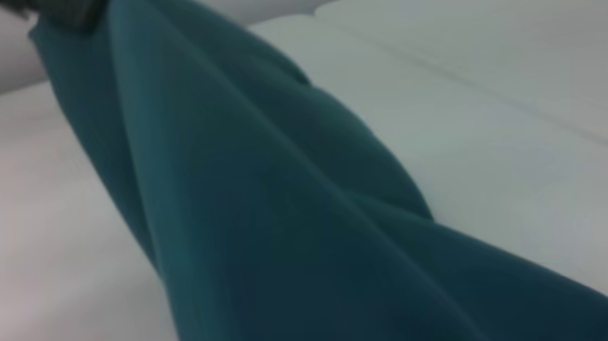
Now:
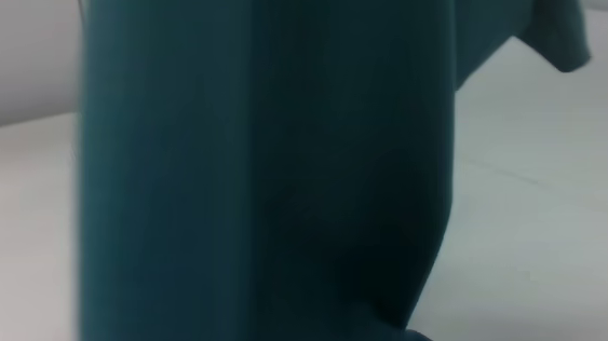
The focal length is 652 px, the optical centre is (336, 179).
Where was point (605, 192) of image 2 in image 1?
out of view
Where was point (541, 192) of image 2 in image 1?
out of view
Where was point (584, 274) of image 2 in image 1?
out of view
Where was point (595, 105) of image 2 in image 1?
out of view
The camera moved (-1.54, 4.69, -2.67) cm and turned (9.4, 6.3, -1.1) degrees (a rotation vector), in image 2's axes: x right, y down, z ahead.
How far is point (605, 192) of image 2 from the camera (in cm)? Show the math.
In image 1: out of view, so can't triangulate
Depth by eye ≈ 46.3 cm
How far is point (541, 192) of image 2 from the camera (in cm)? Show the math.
In image 1: out of view, so can't triangulate
Depth by eye ≈ 46.7 cm
